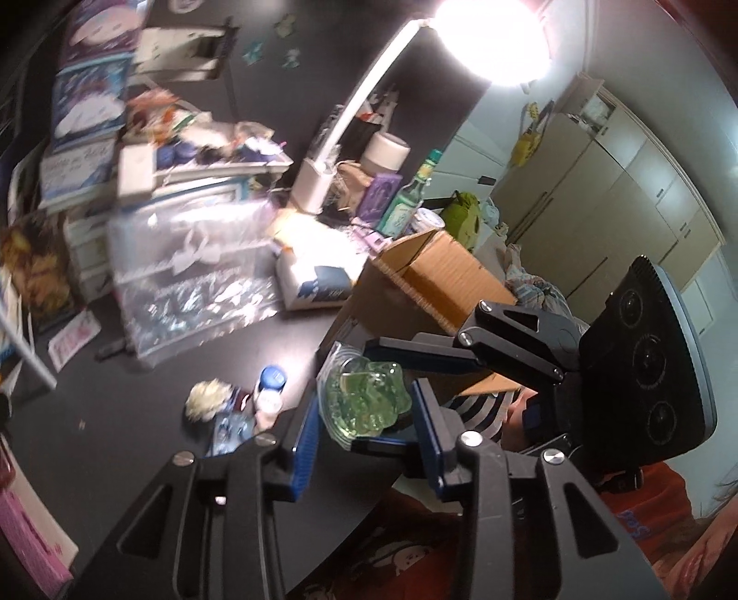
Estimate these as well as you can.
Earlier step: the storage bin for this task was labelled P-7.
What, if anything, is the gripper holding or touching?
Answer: A clear plastic container with translucent green contents
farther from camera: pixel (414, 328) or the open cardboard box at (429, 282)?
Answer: The open cardboard box at (429, 282).
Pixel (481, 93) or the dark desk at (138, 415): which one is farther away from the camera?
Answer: Pixel (481, 93).
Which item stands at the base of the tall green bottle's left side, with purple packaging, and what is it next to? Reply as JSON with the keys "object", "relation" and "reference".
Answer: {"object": "purple package", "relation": "next to", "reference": "green bottle"}
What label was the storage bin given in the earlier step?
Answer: P-7
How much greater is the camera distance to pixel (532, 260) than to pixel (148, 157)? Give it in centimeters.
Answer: 221.5 centimeters.
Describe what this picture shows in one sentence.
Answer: A wide-angle view of a cluttered dark desk under a bright lamp, with gripper jaws in the foreground and pale wardrobes in the room behind.
